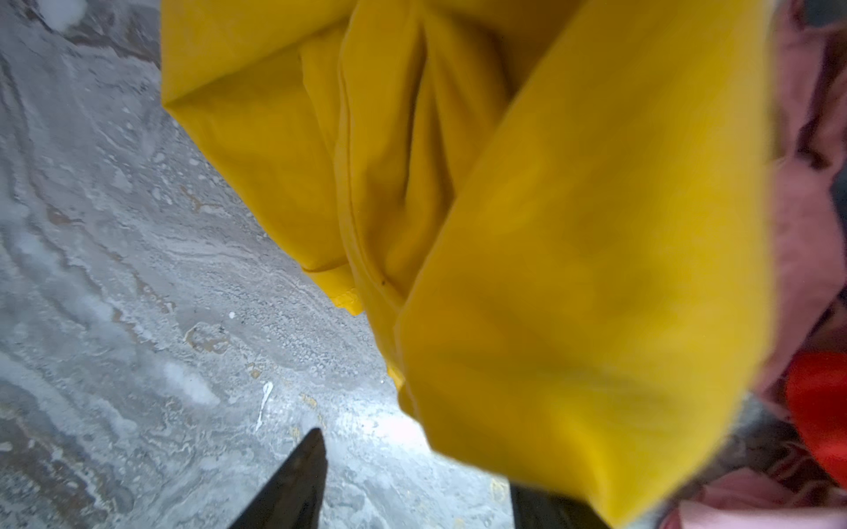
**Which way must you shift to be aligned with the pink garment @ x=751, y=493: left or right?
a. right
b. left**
a.

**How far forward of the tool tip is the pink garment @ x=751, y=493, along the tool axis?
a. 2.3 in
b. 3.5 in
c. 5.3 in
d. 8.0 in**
a.

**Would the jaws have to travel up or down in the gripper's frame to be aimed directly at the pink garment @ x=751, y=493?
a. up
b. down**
b.

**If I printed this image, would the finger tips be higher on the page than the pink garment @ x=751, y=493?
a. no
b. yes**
b.

